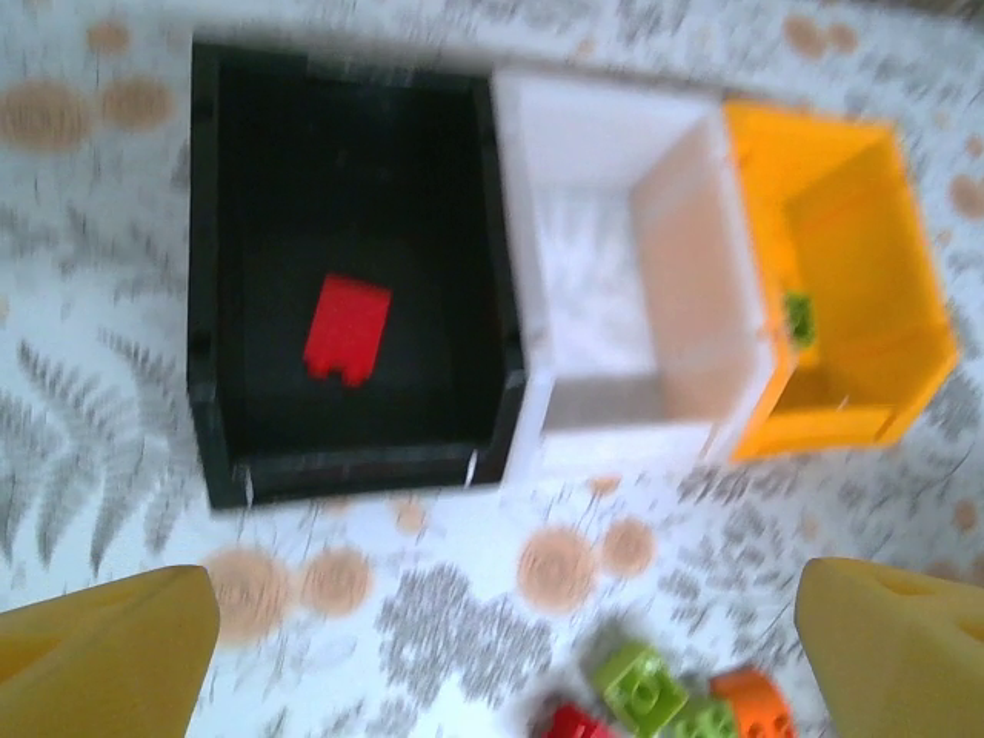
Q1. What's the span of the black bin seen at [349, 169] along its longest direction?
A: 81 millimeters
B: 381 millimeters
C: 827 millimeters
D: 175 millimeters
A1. D

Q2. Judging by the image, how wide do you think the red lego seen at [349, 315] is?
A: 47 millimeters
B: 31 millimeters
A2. B

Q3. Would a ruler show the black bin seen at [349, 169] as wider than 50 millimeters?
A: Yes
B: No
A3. A

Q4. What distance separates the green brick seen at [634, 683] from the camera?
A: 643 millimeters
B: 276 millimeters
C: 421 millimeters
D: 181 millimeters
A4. B

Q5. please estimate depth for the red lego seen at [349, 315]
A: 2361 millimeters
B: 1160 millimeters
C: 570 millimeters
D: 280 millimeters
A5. D

